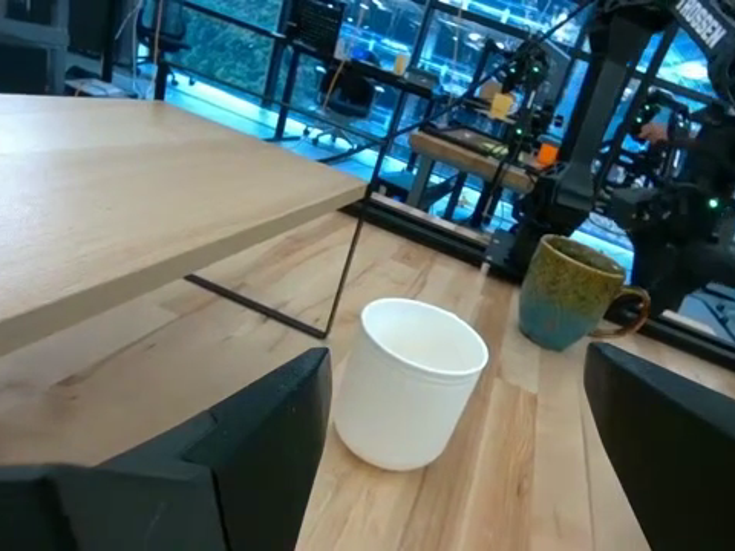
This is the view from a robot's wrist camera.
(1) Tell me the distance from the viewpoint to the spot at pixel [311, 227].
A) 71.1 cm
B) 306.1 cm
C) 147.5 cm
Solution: A)
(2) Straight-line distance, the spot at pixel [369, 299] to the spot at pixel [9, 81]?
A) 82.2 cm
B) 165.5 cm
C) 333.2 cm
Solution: C)
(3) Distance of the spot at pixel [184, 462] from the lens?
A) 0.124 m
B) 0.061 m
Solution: B)
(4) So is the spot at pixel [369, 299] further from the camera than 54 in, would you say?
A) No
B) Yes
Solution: A)
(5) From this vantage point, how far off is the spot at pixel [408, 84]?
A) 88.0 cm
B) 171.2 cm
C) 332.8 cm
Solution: C)
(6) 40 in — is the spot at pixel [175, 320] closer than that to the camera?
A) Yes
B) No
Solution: A)
